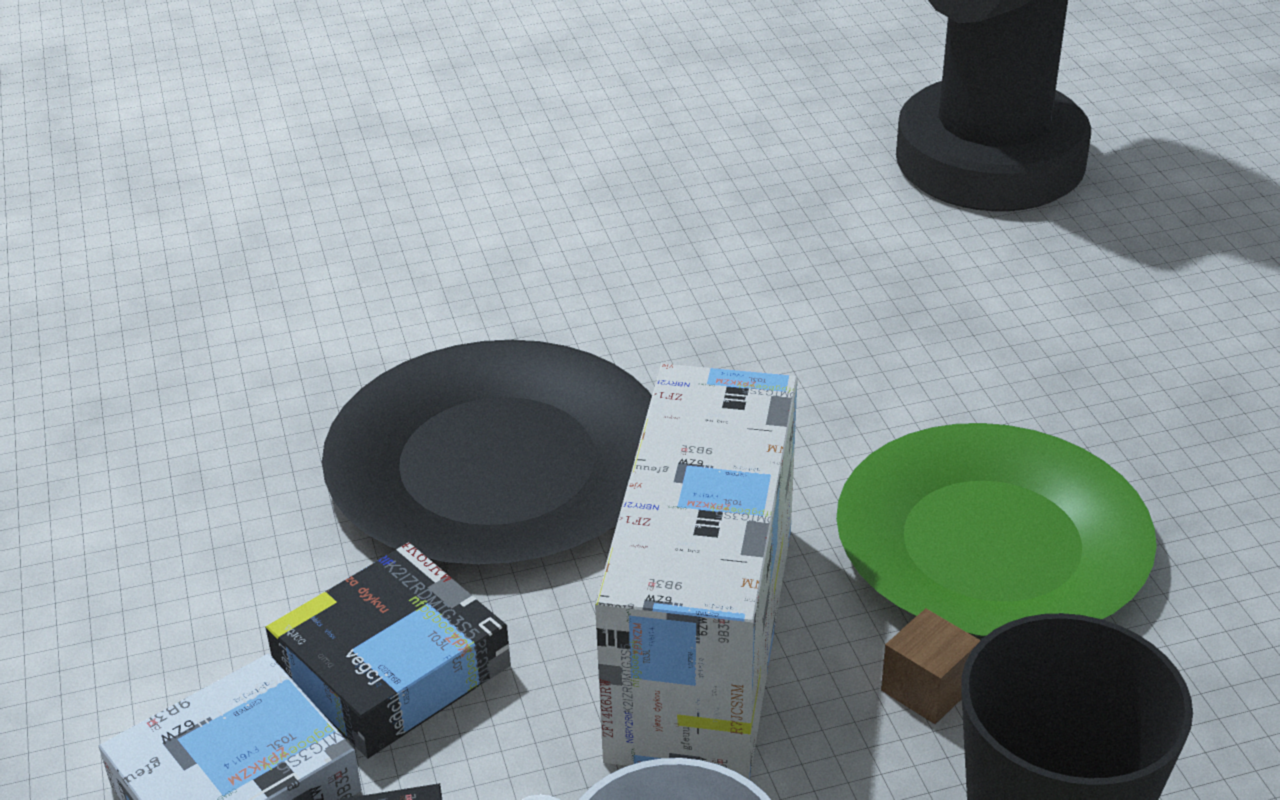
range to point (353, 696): 827 mm
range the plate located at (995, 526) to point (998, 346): 161 mm
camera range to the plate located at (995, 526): 944 mm
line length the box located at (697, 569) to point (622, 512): 49 mm
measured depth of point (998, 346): 1069 mm
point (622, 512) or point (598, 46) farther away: point (598, 46)
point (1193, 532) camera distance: 943 mm
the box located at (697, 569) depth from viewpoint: 782 mm
